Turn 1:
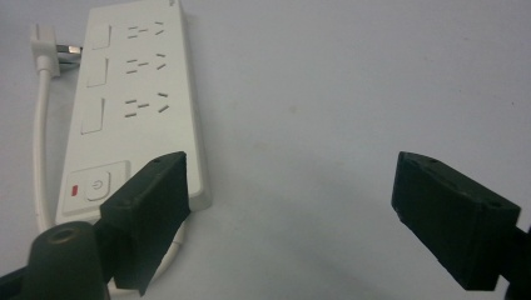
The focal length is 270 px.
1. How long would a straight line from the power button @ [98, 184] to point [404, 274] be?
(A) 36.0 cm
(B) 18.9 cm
(B)
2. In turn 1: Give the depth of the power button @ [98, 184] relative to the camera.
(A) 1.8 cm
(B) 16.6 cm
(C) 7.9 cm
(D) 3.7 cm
(B)
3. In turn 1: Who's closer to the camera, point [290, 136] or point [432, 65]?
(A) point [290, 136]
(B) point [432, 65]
(A)
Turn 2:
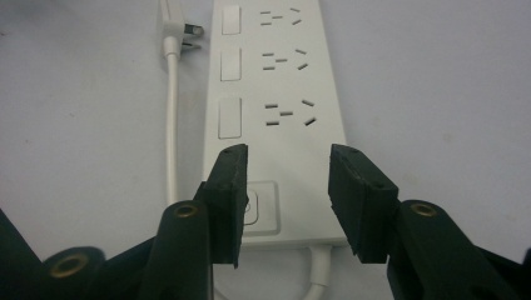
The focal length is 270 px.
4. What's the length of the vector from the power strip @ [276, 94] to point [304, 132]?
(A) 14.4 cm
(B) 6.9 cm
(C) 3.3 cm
(C)
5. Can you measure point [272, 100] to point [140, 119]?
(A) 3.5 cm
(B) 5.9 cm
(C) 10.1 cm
(C)
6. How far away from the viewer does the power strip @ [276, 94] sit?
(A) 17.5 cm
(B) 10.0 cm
(A)
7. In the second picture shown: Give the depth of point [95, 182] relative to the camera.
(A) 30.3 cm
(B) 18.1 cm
(B)
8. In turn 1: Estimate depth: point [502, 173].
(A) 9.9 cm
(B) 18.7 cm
(B)
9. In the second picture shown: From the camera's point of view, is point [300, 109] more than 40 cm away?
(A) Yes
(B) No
(B)
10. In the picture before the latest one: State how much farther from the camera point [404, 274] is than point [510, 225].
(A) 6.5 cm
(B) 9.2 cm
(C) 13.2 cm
(B)
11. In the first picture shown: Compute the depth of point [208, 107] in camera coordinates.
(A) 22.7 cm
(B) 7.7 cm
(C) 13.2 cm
(A)
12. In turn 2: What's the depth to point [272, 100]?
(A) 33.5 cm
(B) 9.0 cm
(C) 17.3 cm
(C)
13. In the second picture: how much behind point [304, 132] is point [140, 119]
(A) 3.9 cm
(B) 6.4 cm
(A)
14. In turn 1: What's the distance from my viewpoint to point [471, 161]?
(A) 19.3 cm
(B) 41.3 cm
(A)
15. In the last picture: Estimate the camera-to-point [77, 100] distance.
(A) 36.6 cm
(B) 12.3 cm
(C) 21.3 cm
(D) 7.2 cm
(C)
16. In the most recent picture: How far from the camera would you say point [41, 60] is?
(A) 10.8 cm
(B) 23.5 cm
(B)
